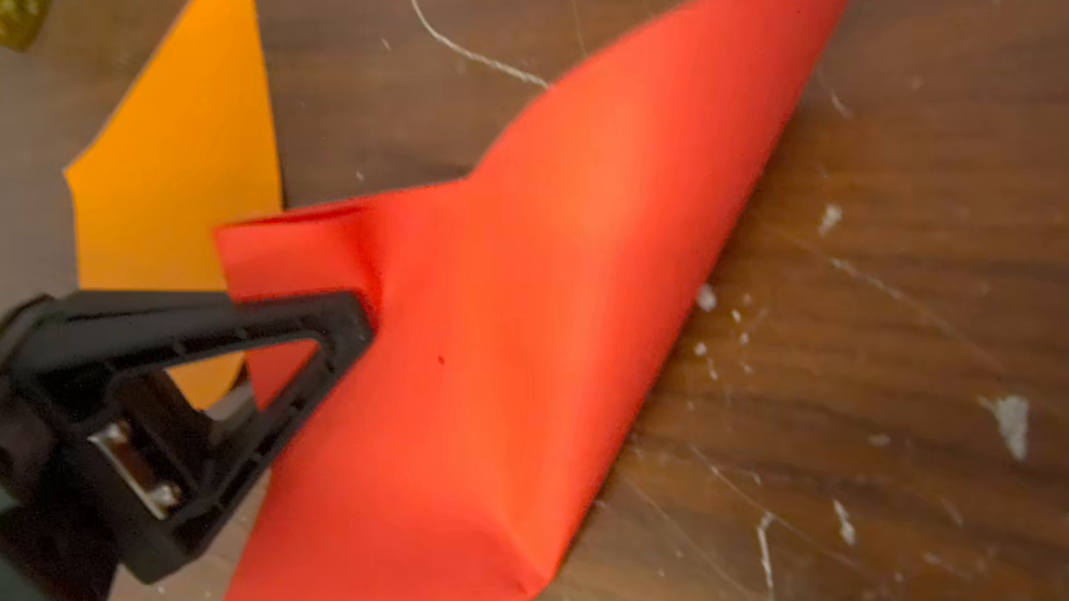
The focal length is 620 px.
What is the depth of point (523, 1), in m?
0.182
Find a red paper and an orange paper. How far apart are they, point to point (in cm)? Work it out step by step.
Red paper: at (526, 278), depth ≈ 15.5 cm
Orange paper: at (180, 169), depth ≈ 30.5 cm
Difference in the image plane ≈ 17.6 cm
Depth difference = 30.5 - 15.5 = 15.0 cm
Distance = √(difference in the image plane² + depth difference²) = √(17.6² + 15.0²) = 23.1 cm
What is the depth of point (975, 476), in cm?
10.8
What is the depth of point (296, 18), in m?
0.256
